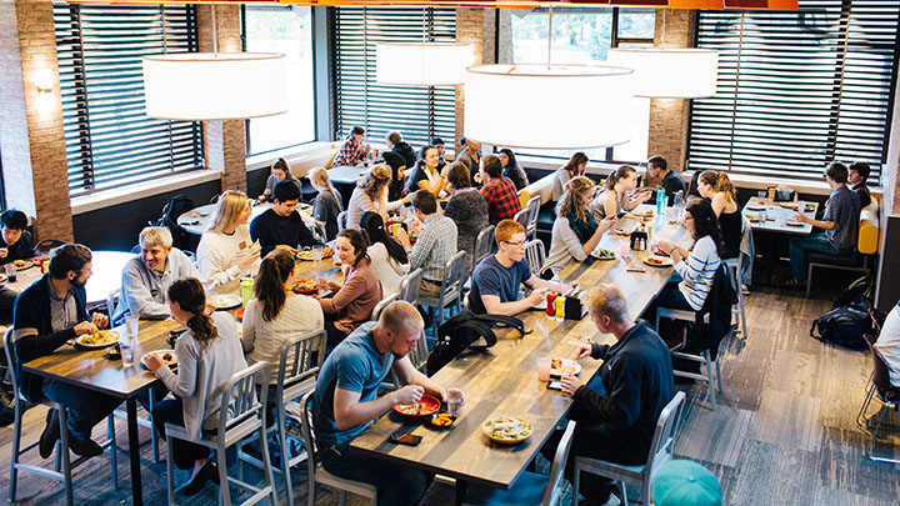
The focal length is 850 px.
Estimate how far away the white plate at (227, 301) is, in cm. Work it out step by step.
Edge pixels: (208, 301), (242, 299)
Real span ≈ 22.6 cm
Span in the image = √((242 - 208)² + (301 - 299)²) = 34 px
Distance = focal length · real span / span in the image = 850 · 22.6 / 34 = 565.0 cm
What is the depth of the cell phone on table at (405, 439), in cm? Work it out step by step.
Edge pixels: (389, 436), (421, 441)
Real span ≈ 14.9 cm
Span in the image = √((421 - 389)² + (441 - 436)²) = 32 px
Distance = focal length · real span / span in the image = 850 · 14.9 / 32 = 395.8 cm
